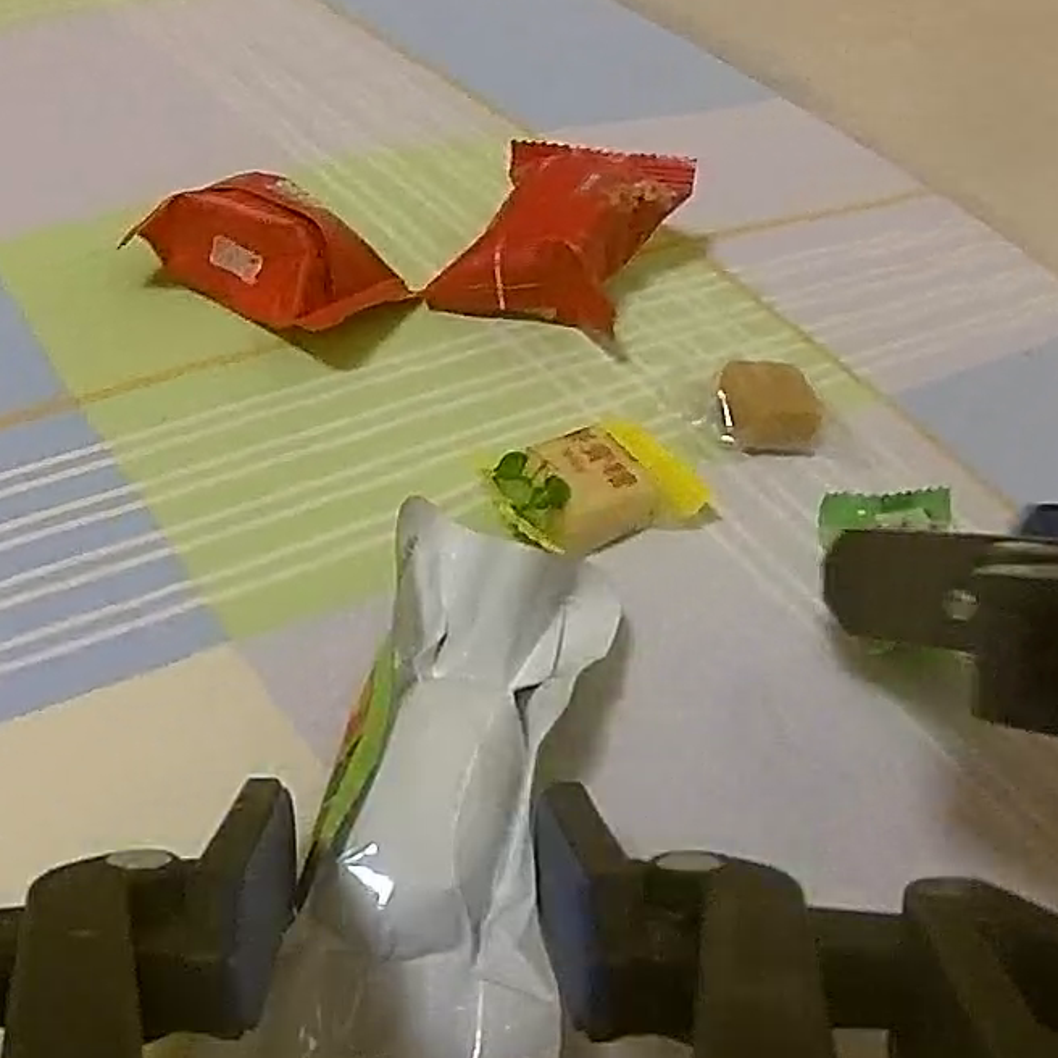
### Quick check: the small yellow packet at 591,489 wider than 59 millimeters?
Nope.

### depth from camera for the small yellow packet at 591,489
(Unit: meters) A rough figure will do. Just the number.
0.24

